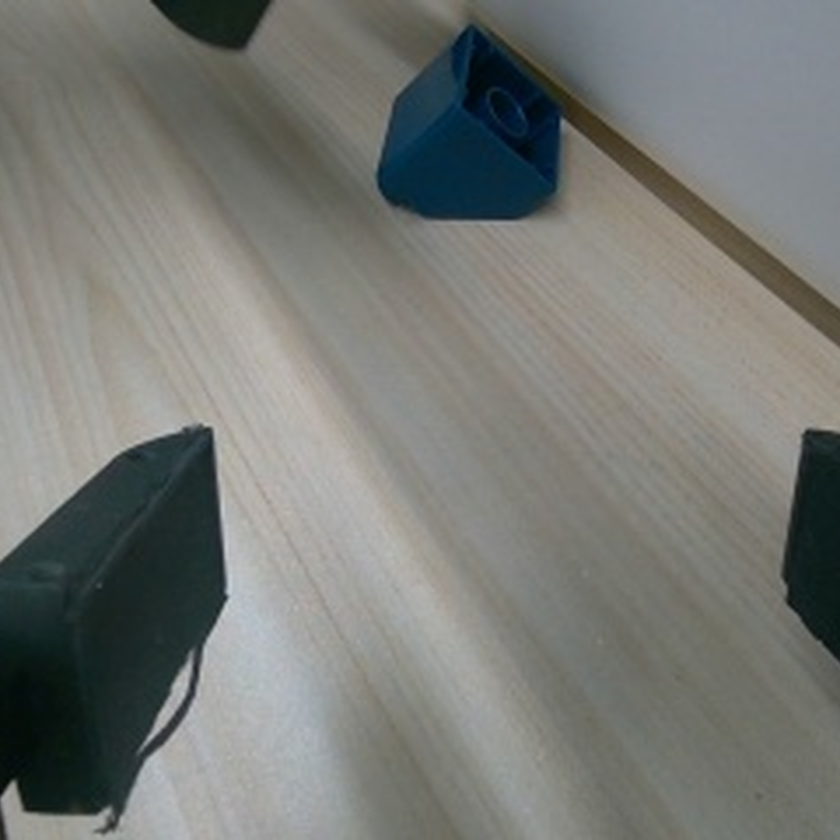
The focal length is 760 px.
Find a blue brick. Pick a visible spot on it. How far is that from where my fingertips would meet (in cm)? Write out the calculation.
Where the fingertips would meet: at (496, 464), depth ~ 11.2 cm
Blue brick: at (470, 148), depth ~ 17.3 cm
Ahead = object depth - fingertip depth = 17.3 - 11.2 = 6.1 cm
Right of the fingertips ~ -0.1 cm
Down from the fingertips ~ -6.8 cm
Total distance = sqrt(ahead**2 + right**2 + down**2) = sqrt(6.1**2 + (-0.1)**2 + (-6.8)**2) = 9.1 cm
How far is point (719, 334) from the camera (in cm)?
16.0
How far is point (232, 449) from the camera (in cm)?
15.8
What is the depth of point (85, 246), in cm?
19.6
